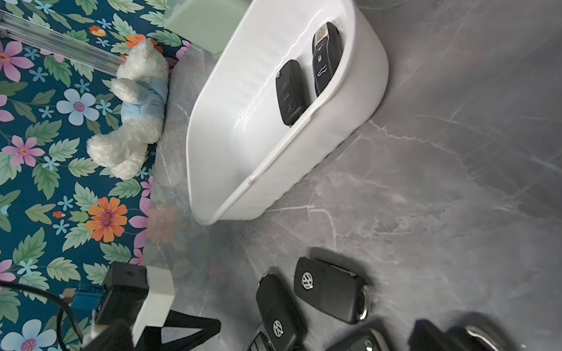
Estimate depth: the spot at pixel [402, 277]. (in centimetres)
19.4 centimetres.
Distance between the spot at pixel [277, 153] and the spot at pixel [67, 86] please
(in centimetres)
74.5 centimetres.
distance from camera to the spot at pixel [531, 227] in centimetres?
15.1 centimetres.
